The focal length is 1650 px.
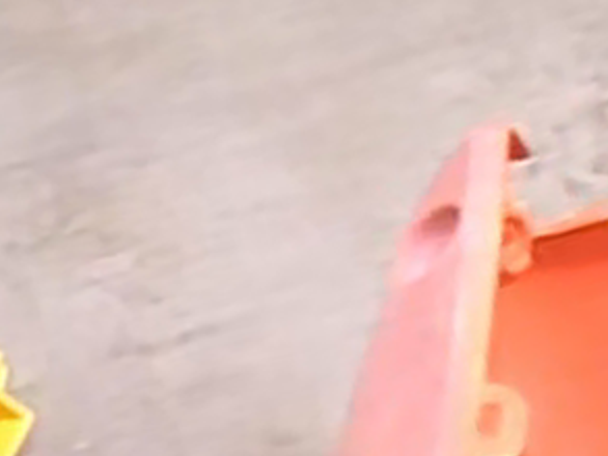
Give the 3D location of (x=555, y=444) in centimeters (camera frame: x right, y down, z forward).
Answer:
(5.5, 4.8, 36.4)

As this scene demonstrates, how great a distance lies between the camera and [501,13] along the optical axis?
48.36 inches

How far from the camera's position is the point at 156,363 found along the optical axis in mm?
979

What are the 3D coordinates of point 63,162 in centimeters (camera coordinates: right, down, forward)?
(-15.9, -4.3, 108.4)

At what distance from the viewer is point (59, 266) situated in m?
1.030

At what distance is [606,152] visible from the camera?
1.147 meters

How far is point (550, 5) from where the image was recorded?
1240 millimetres

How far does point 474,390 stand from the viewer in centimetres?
27.7

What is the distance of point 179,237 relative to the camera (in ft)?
3.442

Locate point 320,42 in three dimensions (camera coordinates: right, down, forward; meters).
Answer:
(0.012, -0.133, 1.180)

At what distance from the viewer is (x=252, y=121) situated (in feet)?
3.651

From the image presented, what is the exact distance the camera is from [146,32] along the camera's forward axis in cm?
116.3

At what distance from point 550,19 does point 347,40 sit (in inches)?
6.26
